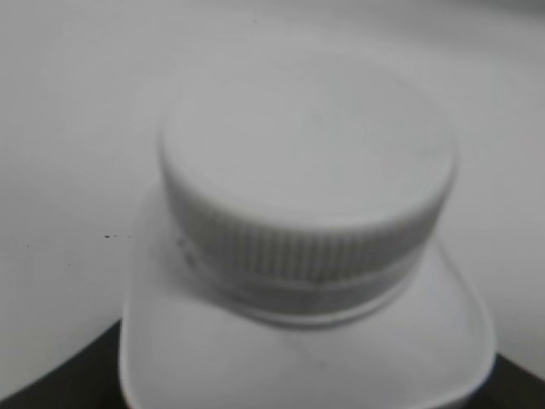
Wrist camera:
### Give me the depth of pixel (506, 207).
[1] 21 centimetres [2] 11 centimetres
1

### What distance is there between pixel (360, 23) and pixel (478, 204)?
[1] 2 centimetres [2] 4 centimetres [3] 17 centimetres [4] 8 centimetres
3

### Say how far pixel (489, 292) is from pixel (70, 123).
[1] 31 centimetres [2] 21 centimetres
2

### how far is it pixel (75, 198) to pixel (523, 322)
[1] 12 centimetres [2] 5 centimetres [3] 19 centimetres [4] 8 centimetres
3

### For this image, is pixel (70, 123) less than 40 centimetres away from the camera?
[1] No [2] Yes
2

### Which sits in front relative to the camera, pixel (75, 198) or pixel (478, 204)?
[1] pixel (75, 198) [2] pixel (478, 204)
1

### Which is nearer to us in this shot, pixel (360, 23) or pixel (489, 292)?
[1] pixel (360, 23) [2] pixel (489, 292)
2

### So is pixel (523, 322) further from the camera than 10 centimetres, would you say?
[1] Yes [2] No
1

